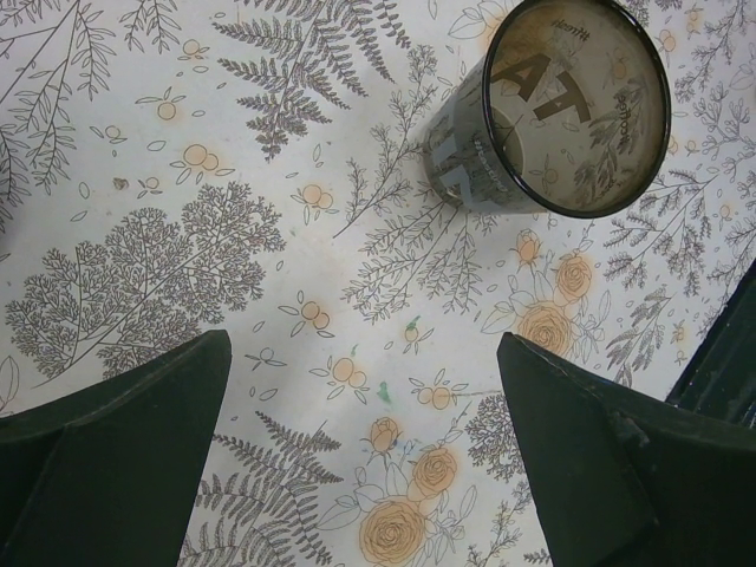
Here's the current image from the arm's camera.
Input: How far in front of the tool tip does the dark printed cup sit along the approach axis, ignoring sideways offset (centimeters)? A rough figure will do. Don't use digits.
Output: Fourteen centimetres
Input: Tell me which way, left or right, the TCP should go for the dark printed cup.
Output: Right
